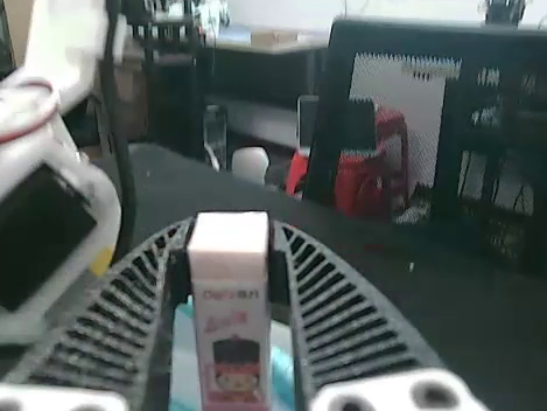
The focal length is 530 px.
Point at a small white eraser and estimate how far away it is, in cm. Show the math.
Position in the image: (230, 339)
Edge pixels: (194, 321), (270, 321)
Apparent span = 270 - 194 = 76 px
Real span: about 1.7 cm
Depth = focal length * real span / apparent span = 530 * 1.7 / 76 = 11.9 cm
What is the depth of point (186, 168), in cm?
62.2
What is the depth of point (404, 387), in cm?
7.6
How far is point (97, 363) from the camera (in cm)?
8.2
